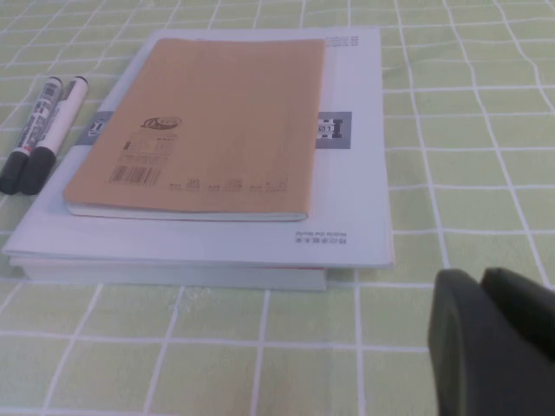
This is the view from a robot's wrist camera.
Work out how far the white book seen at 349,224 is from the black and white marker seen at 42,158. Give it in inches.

9.0

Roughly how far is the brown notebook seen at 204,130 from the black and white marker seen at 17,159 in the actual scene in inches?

5.4

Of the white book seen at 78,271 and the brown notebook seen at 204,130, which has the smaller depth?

white book

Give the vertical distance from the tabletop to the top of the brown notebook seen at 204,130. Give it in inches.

1.3

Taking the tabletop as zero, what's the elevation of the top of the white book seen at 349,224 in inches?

0.9

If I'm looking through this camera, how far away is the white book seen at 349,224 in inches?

11.2

